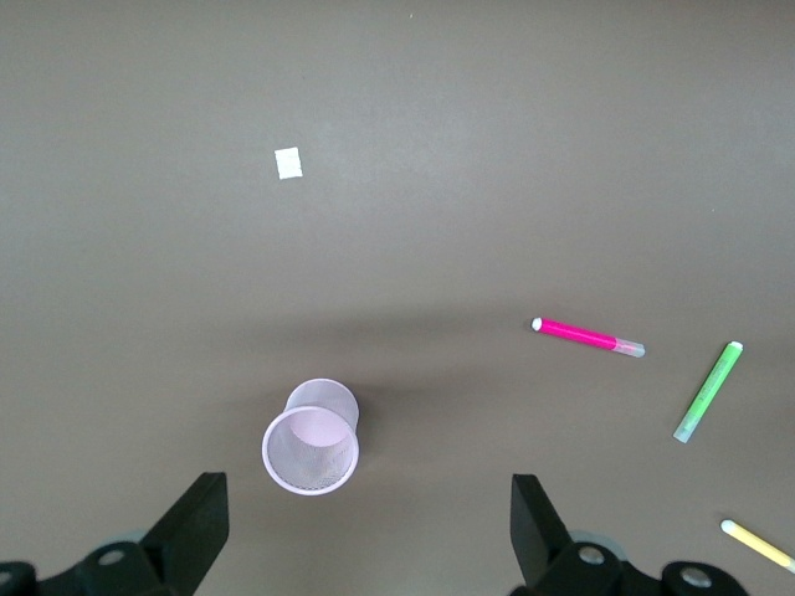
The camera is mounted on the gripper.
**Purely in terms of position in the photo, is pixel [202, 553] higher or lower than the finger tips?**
In the photo, pixel [202, 553] appears lower than the finger tips.

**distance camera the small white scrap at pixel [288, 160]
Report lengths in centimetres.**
The estimated depth of the small white scrap at pixel [288, 160] from the camera is 49.9 cm.

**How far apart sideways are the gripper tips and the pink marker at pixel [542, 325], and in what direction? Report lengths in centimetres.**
Seen from the wrist camera, the pink marker is offset from the fingertips by 16.4 cm right.

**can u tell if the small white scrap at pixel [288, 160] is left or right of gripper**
Horizontally, the small white scrap at pixel [288, 160] is offset from the gripper to the left.

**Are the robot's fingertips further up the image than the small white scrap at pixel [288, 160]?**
No.

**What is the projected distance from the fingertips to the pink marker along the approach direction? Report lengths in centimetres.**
The along-axis distance from the fingertips to the pink marker works out to 36.6 cm.

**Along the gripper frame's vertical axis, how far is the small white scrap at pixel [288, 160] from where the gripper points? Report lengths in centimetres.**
From the hand camera's perspective, the small white scrap at pixel [288, 160] is offset from the gripper centerline by 18.0 cm up.

